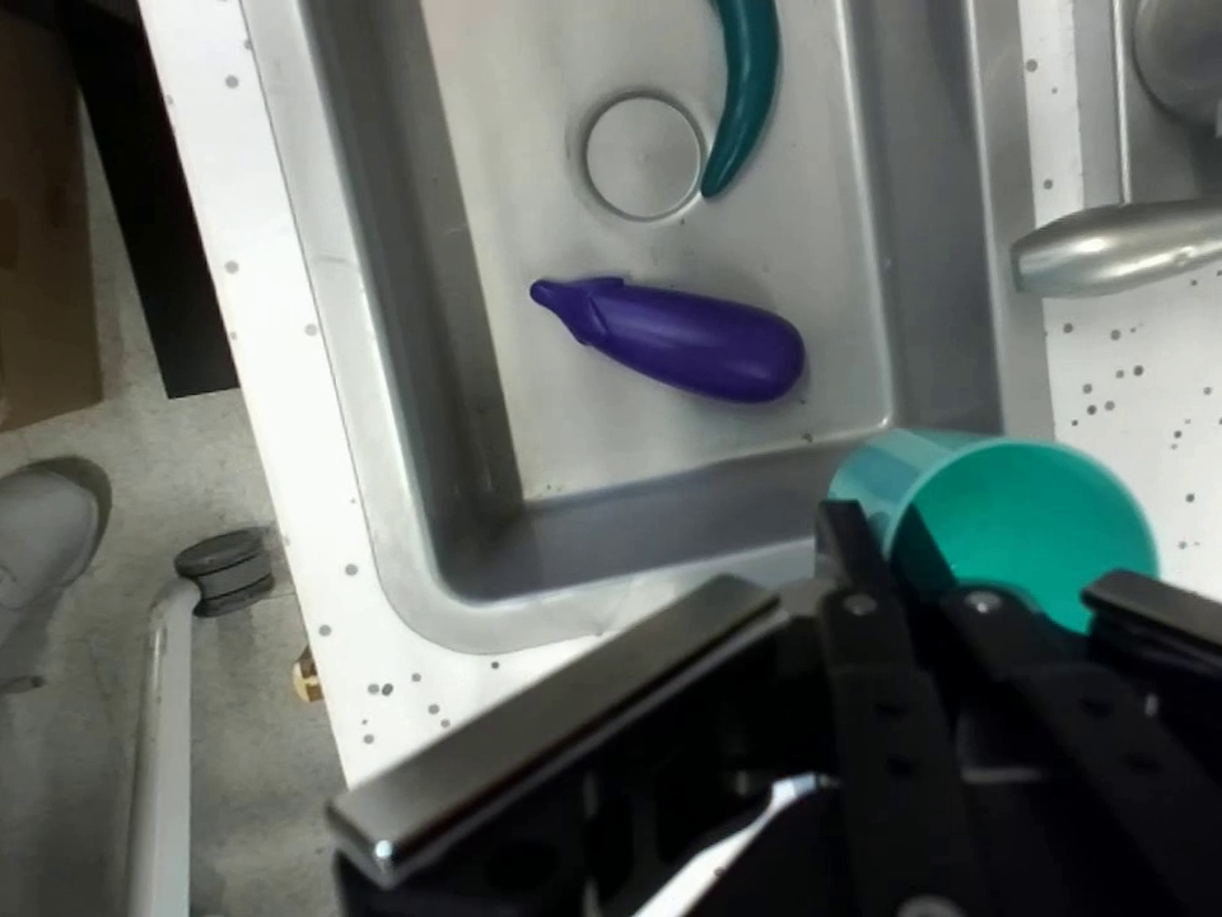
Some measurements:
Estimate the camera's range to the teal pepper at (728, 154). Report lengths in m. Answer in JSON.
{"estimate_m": 0.274}

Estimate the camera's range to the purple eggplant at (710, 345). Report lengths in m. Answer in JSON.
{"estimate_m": 0.276}

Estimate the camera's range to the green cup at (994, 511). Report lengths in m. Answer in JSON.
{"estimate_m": 0.189}

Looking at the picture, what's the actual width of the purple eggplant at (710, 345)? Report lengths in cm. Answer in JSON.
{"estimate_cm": 2.7}

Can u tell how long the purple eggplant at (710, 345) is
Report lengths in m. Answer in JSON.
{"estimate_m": 0.082}

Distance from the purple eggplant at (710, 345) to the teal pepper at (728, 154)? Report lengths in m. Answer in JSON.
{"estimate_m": 0.056}

